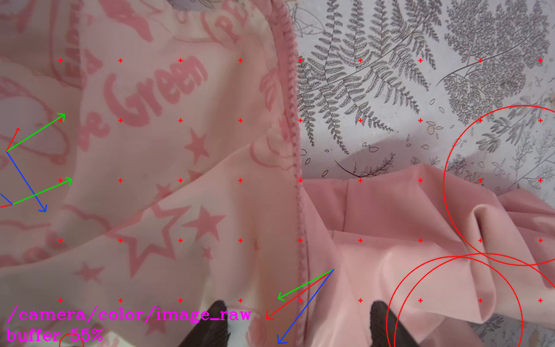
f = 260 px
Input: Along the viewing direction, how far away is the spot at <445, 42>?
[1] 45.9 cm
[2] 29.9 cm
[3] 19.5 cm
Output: [3] 19.5 cm
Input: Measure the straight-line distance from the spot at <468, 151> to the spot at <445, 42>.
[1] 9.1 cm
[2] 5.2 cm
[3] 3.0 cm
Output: [1] 9.1 cm
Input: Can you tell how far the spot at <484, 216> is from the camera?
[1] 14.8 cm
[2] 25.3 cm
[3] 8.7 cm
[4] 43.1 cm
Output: [1] 14.8 cm
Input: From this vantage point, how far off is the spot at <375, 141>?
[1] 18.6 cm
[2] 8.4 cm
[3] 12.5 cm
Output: [1] 18.6 cm
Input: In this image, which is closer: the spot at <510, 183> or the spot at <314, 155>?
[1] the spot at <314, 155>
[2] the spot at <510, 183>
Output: [1] the spot at <314, 155>
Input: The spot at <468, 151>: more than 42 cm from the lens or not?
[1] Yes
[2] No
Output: [2] No
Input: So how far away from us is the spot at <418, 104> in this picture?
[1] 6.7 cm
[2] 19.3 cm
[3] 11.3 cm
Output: [2] 19.3 cm
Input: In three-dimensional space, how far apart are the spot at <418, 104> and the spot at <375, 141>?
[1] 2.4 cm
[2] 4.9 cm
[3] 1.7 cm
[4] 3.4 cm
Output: [2] 4.9 cm
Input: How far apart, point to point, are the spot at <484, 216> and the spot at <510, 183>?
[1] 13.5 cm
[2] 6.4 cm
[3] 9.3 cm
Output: [1] 13.5 cm
